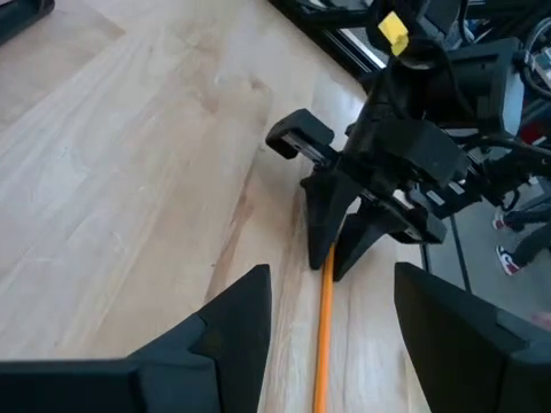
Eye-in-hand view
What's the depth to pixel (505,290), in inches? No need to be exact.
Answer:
105 inches
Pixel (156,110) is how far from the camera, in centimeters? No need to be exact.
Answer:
28 centimeters
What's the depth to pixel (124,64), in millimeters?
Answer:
285 millimeters
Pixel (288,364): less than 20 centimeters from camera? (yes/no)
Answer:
No
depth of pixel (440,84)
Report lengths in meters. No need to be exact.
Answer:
0.28 meters
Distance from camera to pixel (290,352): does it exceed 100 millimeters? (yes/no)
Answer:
Yes
